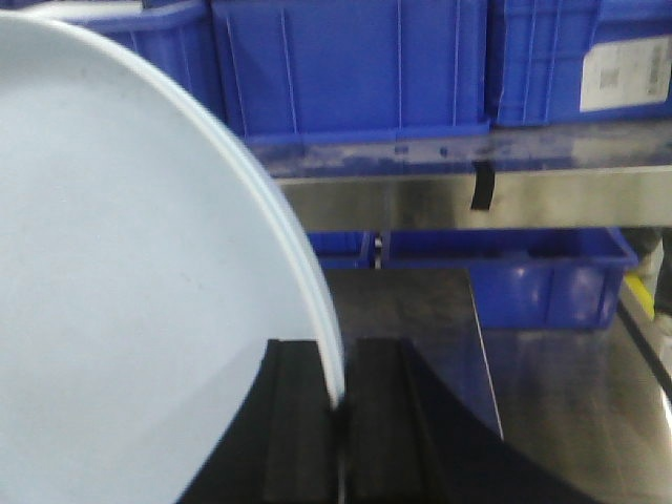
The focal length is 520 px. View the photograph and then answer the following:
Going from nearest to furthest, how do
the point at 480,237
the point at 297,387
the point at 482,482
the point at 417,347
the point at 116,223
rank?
the point at 482,482 < the point at 297,387 < the point at 116,223 < the point at 417,347 < the point at 480,237

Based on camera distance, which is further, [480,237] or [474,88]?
[480,237]

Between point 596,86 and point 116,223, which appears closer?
point 116,223

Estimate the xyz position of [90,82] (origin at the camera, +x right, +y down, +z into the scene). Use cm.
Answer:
(-5.6, -3.5, 12.0)

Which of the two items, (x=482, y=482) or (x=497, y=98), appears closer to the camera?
(x=482, y=482)

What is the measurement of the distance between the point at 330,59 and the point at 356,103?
62 mm

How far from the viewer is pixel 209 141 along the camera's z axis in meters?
0.11

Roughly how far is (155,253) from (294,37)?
21.51 inches

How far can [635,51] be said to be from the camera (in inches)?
24.37

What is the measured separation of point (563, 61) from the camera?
62.7 cm

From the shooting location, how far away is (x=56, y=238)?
5.80 inches

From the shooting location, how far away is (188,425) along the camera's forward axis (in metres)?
0.14

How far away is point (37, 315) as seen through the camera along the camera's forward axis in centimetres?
15.6

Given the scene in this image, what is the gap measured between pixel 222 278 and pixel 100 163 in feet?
0.14

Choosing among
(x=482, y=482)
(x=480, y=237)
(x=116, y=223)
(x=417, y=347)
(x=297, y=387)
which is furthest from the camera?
(x=480, y=237)

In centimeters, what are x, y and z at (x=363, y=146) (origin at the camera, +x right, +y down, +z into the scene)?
(3.5, -10.9, 63.9)

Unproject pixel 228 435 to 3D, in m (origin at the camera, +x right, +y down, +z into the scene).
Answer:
(-0.017, 0.032, 0.082)

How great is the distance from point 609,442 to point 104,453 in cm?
95.9

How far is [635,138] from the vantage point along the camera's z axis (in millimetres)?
577

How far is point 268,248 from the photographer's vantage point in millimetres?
120

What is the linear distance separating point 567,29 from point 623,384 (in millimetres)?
715

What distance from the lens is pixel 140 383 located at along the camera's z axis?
15.0cm

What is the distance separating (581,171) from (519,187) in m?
0.06
